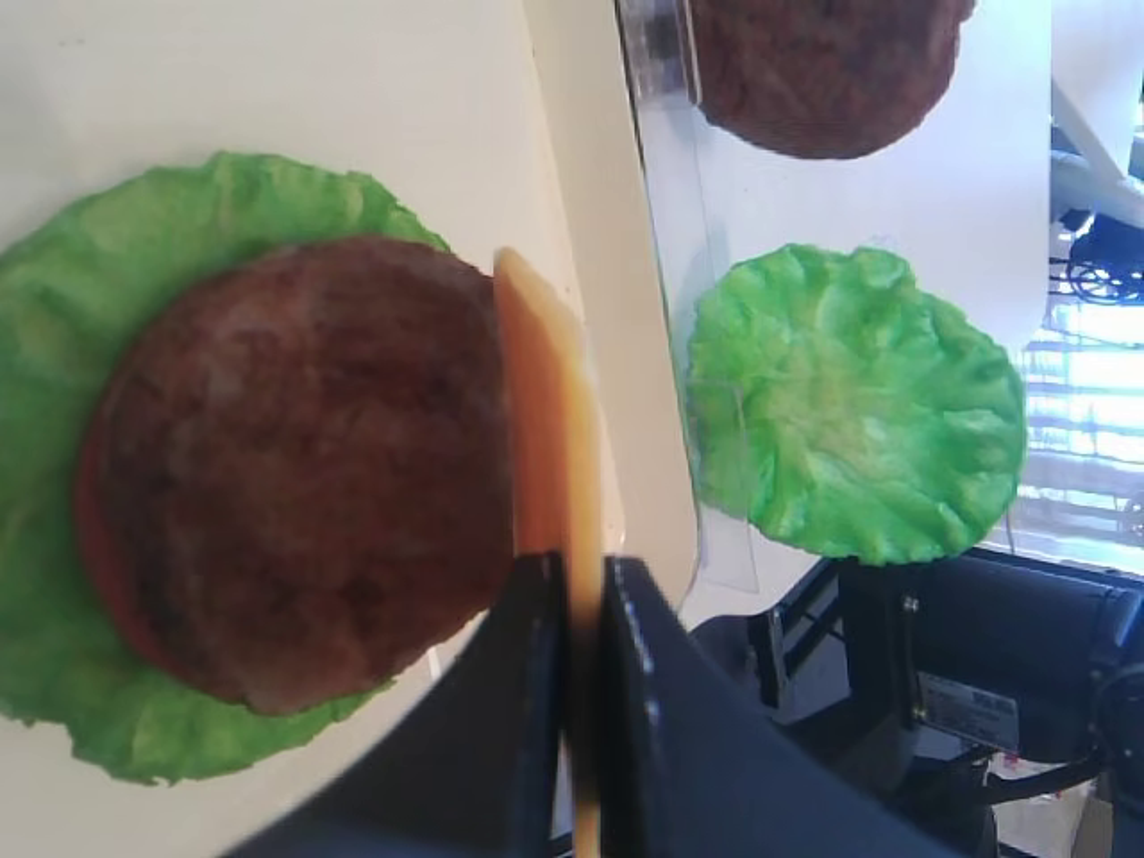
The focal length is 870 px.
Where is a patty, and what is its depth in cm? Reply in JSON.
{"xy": [295, 487], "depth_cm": 15.6}
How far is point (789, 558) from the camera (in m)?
0.39
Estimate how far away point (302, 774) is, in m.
0.21
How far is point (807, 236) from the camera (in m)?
0.37
